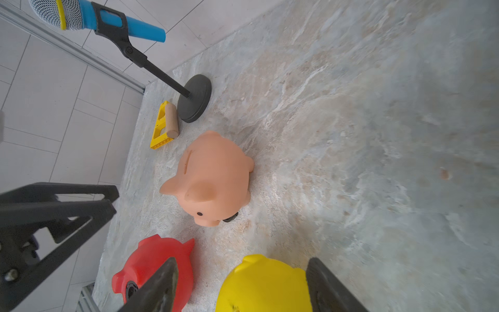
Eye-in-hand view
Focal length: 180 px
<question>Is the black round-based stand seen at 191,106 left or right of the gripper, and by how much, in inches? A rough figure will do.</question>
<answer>5 in to the left.</answer>
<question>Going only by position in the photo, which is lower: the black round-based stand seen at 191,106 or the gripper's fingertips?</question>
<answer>The gripper's fingertips.</answer>
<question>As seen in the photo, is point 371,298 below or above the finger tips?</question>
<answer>Below.</answer>
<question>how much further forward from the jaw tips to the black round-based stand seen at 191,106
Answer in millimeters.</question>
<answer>377 mm.</answer>
